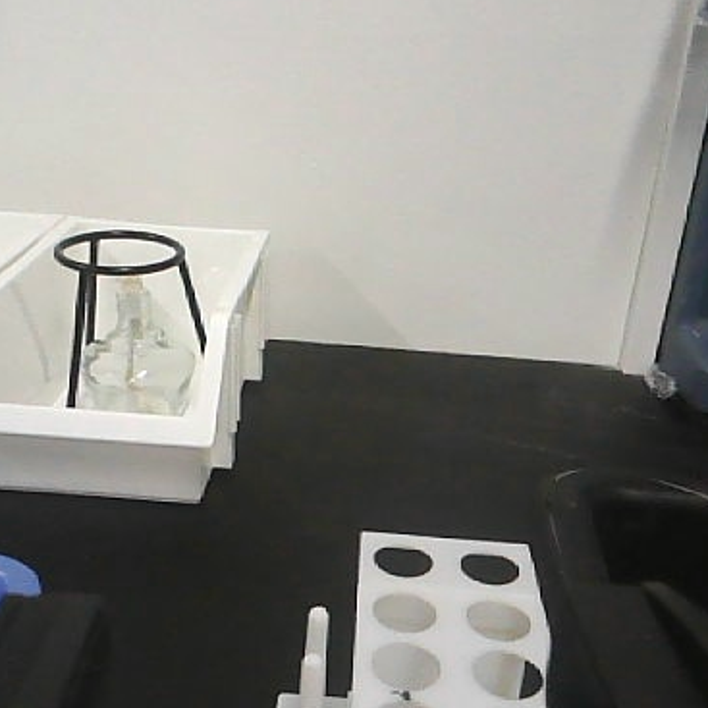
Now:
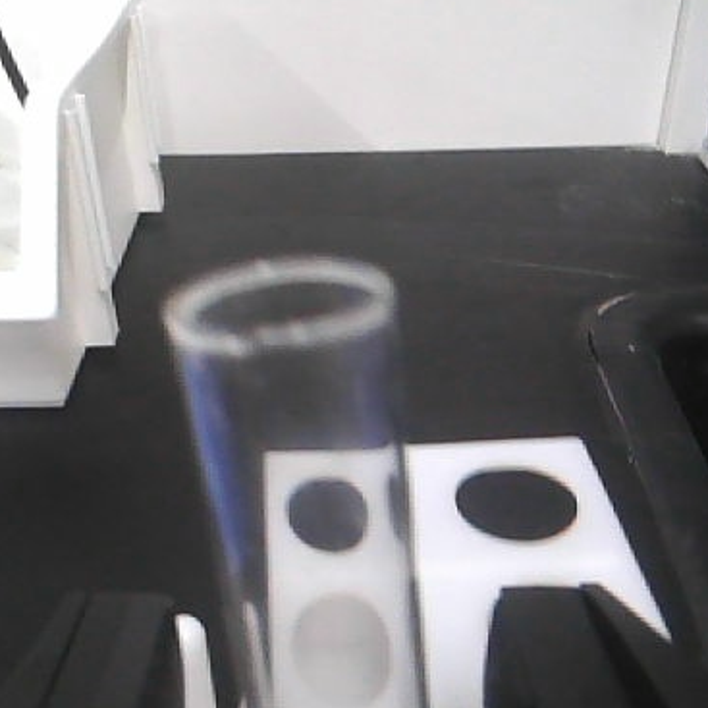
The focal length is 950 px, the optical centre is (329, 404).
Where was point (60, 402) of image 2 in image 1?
[196, 501]
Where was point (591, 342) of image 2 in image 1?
[547, 498]
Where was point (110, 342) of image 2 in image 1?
[229, 466]
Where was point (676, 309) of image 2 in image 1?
[608, 483]
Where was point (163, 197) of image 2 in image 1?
[262, 370]
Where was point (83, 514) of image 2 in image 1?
[213, 570]
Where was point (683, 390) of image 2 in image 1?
[607, 537]
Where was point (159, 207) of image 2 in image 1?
[259, 377]
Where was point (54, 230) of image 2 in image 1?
[217, 394]
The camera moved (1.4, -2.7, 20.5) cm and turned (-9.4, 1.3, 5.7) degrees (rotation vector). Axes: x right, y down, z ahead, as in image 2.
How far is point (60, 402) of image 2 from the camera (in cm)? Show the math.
Same point in image 1: (196, 501)
Lens distortion: small
Corrected for the turn = (196, 501) rotated by (9.4, -1.3, -5.7) degrees = (177, 359)
Shift in x = 177 - 60 = 117 px
Pixels from centre = 177 - 329 = -152 px
Depth = (focal length × move right - pixels from centre × move ahead) / shift = (950 × 1.4 - (-152) × 20.5) / 117 = (1330 - (-3116)) / 117 = 4446 / 117 = 38.0 cm
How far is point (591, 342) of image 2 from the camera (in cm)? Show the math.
Same point in image 1: (547, 498)
Lens distortion: small
Corrected for the turn = (547, 498) rotated by (9.4, -1.3, -5.7) degrees = (525, 321)
Shift in x = 525 - 591 = -66 px
Pixels from centre = 525 - 329 = 196 px
Depth = (focal length × move right - pixels from centre × move ahead) / shift = (950 × 1.4 - 196 × 20.5) / (-66) = (1330 - 4018) / (-66) = -2688 / (-66) = 40.7 cm
